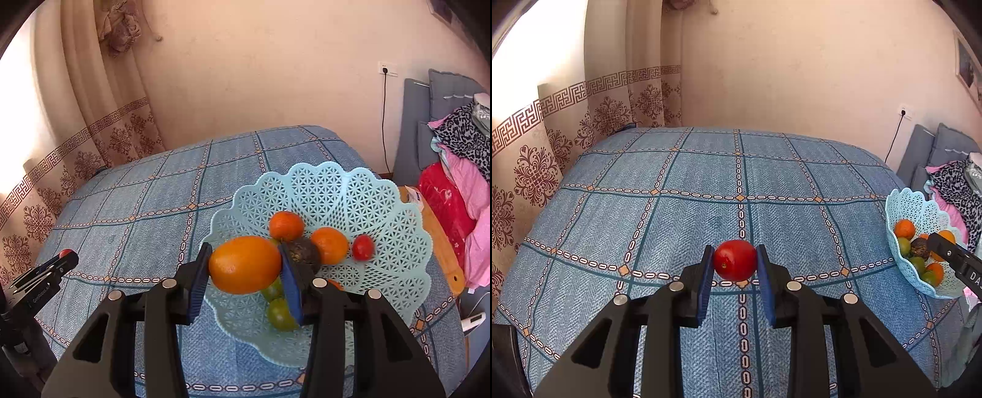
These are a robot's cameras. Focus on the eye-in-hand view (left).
In this image, the depth of pixel (x=367, y=177) is roughly eighteen centimetres.
From the viewpoint of this photo, the small red tomato near (x=362, y=247) is fifteen centimetres away.
Between the light blue lattice basket near (x=352, y=195) and the dark avocado near (x=302, y=252), the more distant from the lens is the light blue lattice basket.
Of the two, pixel (x=95, y=139) and pixel (x=188, y=133), the farther is pixel (x=188, y=133).
The nearer to the camera, of pixel (x=196, y=107) and pixel (x=137, y=261), is pixel (x=137, y=261).
The depth at pixel (x=143, y=305) is seven centimetres.
The camera sees pixel (x=223, y=309) at a depth of thirteen centimetres.
